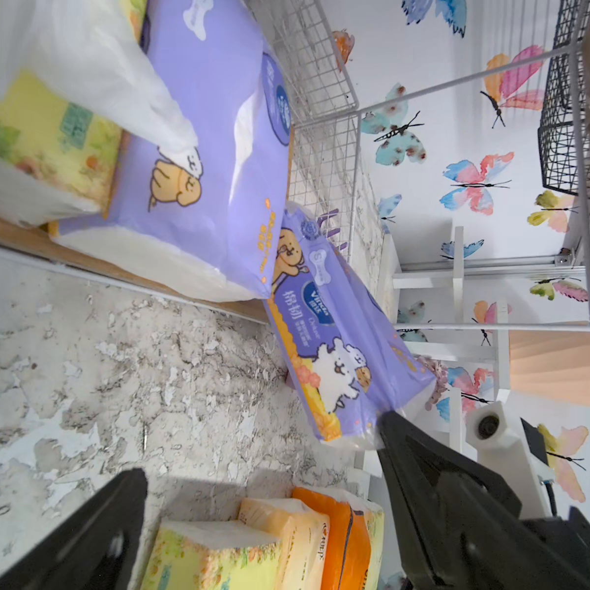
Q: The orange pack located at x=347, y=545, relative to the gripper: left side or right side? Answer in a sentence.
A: To grasp the orange pack located at x=347, y=545, the jaws have to slide right.
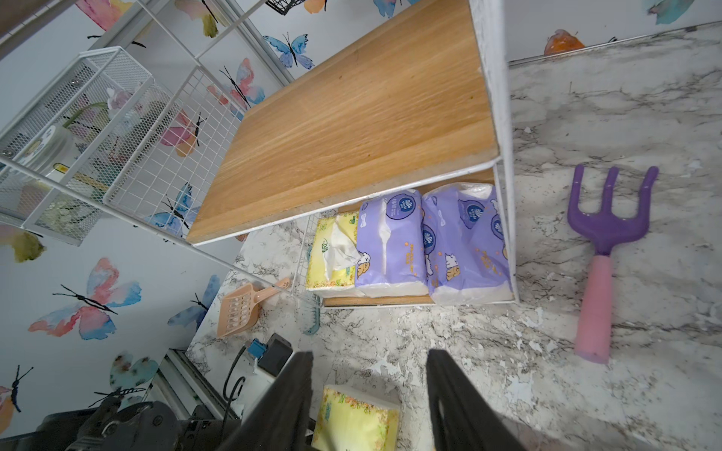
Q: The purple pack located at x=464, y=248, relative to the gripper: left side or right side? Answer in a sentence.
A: To grasp the purple pack located at x=464, y=248, the jaws have to slide right.
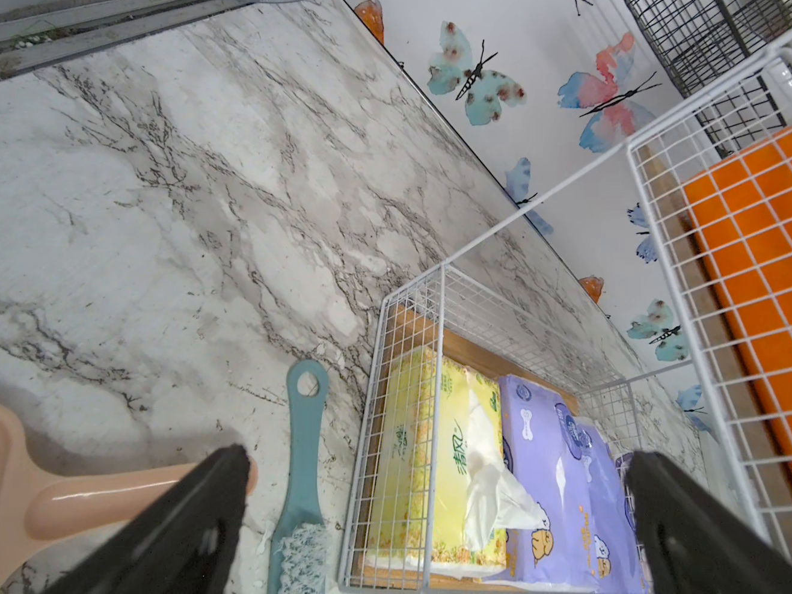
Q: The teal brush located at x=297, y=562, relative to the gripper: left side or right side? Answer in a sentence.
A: To grasp the teal brush located at x=297, y=562, the jaws have to slide left.
